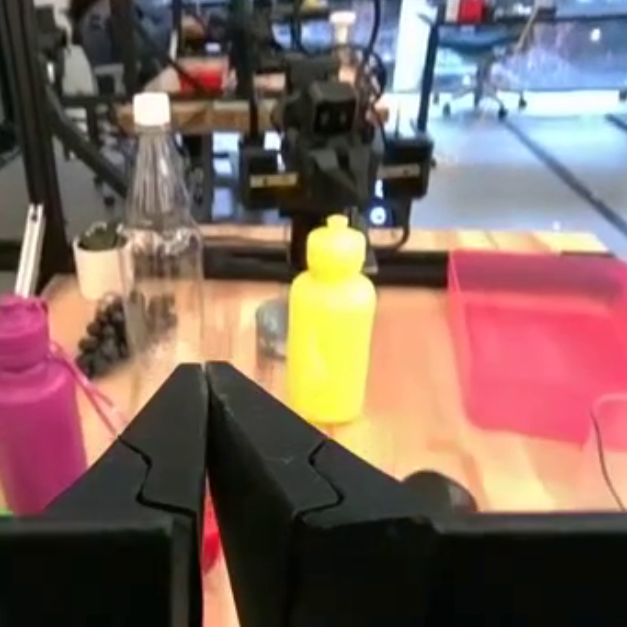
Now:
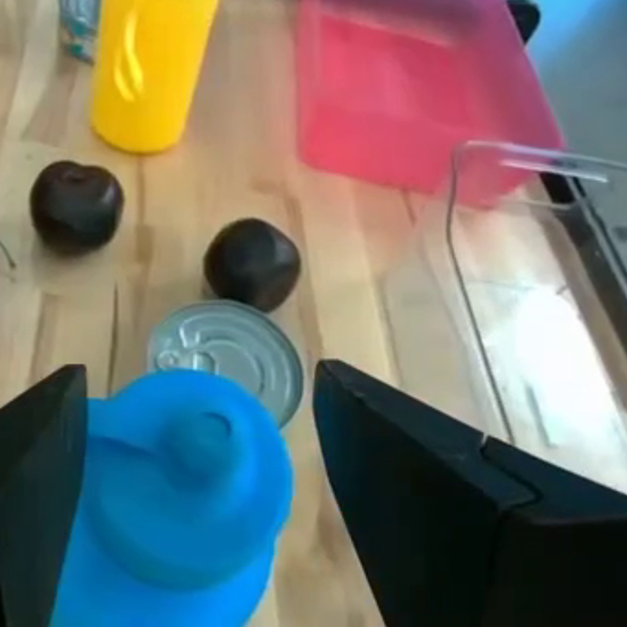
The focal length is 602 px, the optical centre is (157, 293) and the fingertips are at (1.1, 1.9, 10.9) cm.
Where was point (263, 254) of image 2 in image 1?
[440, 497]
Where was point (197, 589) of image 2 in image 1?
out of view
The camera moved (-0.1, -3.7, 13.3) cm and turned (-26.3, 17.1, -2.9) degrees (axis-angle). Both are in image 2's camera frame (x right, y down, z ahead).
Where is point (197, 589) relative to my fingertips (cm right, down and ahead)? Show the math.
Match in image 1: out of view, so can't triangulate
Depth by eye ≈ 12.2 cm
Right of the camera = (x - centre x) * depth / focal length = (197 - 157) * 12.2 / 602 = 0.8 cm
Down from the camera = (y - centre y) * depth / focal length = (589 - 293) * 12.2 / 602 = 6.0 cm
From the fingertips = (right, down, depth) - fingertips = (0.8, 6.0, 12.2) - (1.1, 1.9, 10.9) = (-0.3, 4.1, 1.3) cm
If I closed now, would that point be between the fingertips? no
